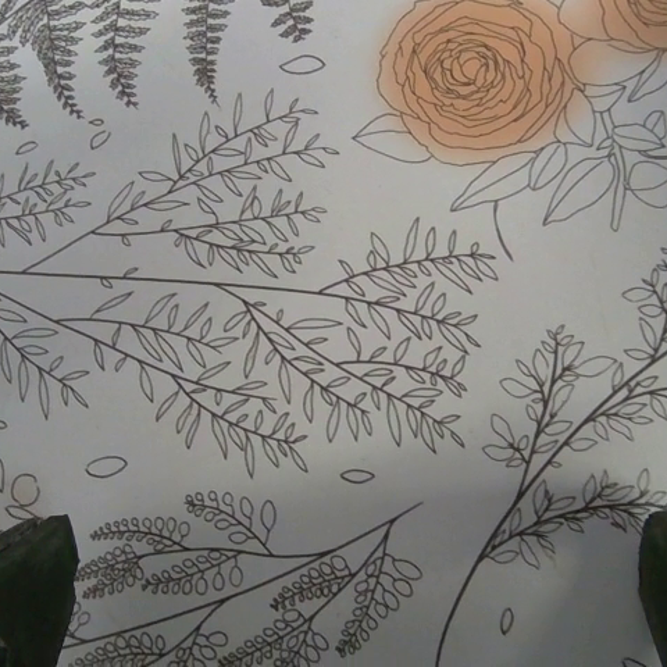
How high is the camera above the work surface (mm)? roughly 109 millimeters
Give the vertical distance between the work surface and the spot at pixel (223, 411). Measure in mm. roughly 0 millimeters
